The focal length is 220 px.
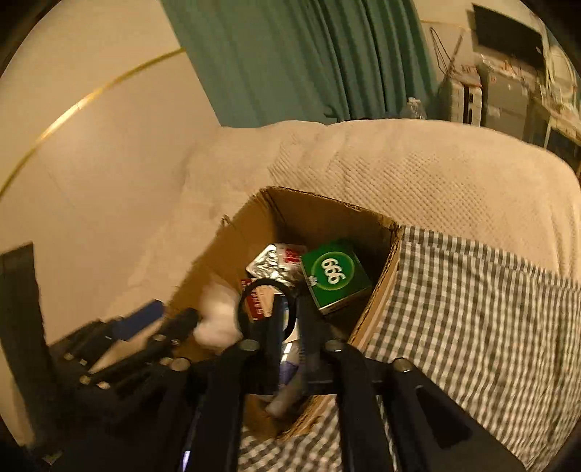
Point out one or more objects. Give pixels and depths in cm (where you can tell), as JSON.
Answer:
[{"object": "grey-and-white checked cloth", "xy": [472, 309], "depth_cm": 26.1}, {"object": "box", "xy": [326, 214], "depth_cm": 29.6}, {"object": "thin black ring", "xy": [267, 309]}, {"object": "bear", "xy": [218, 319]}]

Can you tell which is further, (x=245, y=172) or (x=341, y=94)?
(x=341, y=94)

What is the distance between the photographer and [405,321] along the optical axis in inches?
11.70

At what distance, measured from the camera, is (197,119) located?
2.592ft

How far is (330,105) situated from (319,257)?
198.0 centimetres

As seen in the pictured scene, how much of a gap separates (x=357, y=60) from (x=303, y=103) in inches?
35.63

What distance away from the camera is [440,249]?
0.331m

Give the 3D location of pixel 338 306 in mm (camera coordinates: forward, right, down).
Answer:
(289, 64, 86)

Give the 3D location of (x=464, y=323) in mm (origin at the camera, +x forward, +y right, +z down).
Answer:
(255, 271, 125)

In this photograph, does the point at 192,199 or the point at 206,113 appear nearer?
the point at 192,199

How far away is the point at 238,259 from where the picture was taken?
1.192 feet

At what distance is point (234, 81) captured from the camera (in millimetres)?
915

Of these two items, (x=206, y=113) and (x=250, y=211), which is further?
(x=206, y=113)

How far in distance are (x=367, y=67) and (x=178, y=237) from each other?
2185 millimetres

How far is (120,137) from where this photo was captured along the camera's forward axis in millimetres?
537

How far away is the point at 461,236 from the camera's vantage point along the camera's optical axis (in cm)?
32.0

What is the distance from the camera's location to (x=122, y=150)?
55.8 centimetres

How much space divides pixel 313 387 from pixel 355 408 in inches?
0.77
